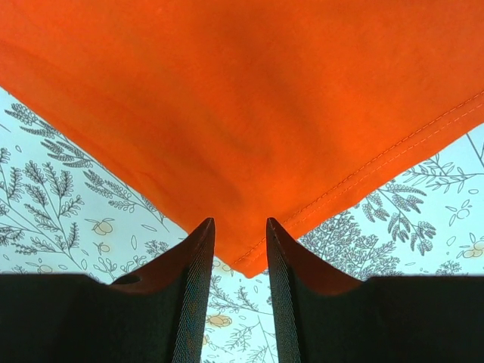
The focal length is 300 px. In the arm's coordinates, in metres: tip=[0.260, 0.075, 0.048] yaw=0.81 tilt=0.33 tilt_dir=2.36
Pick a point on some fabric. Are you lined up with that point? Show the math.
Fabric: at (243, 113)
Where the gripper would land: (239, 185)
Gap right in the image ≈ 0.002 m
Gap up in the image ≈ 0.046 m
Image right, in the arm's axes = (cos(yaw), sin(yaw)) = (cos(0.81), sin(0.81)) = (0.689, 0.724)
Image up, in the arm's axes = (-sin(yaw), cos(yaw)) = (-0.724, 0.689)
Move = gap right × image right + gap up × image up = 0.002 × (0.689, 0.724) + 0.046 × (-0.724, 0.689) = (-0.032, 0.033) m
Target = tip + move = (0.260, 0.075) + (-0.032, 0.033) = (0.228, 0.108) m
Distance to move = √((-0.032)² + 0.033²) = 0.046 m
Lined up (within 0.02 m)? 0.046 ≥ 0.02, so no
